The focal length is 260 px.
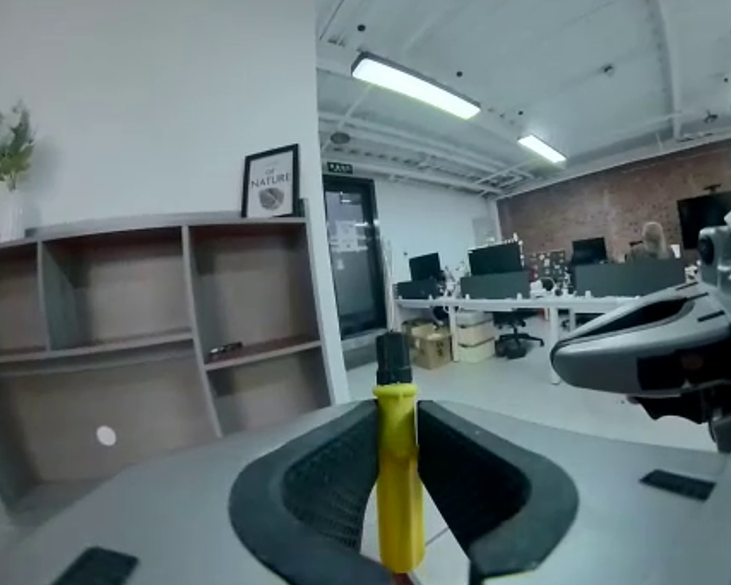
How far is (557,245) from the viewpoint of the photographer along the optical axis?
414.0 centimetres

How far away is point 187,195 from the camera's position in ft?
1.82

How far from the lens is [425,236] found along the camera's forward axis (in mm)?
4436

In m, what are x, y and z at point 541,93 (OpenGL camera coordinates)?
(1.902, 2.216, -2.011)

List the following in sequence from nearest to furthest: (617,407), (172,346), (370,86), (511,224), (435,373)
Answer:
1. (172,346)
2. (617,407)
3. (370,86)
4. (435,373)
5. (511,224)

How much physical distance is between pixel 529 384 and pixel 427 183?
12.432 feet

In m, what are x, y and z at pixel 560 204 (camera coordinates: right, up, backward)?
(3.700, 1.679, -3.973)

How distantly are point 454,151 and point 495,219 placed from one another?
7.497 feet

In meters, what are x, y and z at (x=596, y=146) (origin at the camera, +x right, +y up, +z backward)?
(3.816, 2.452, -2.959)

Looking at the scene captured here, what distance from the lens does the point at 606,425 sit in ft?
3.94

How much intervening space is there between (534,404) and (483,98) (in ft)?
10.19

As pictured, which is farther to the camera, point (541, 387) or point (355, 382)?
point (355, 382)

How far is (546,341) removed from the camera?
301.2 cm

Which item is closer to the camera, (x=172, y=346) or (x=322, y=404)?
(x=172, y=346)

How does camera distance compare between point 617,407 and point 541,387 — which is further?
point 541,387

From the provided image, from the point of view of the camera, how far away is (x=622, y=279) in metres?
1.37

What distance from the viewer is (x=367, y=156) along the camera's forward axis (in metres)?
3.55

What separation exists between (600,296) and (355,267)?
10.173 feet

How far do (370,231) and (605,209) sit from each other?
4.18 m

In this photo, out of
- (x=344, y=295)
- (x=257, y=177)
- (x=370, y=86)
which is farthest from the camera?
(x=344, y=295)

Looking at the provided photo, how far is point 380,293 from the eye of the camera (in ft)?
13.53

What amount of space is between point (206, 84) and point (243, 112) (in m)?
0.14

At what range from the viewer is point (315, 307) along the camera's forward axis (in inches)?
23.14
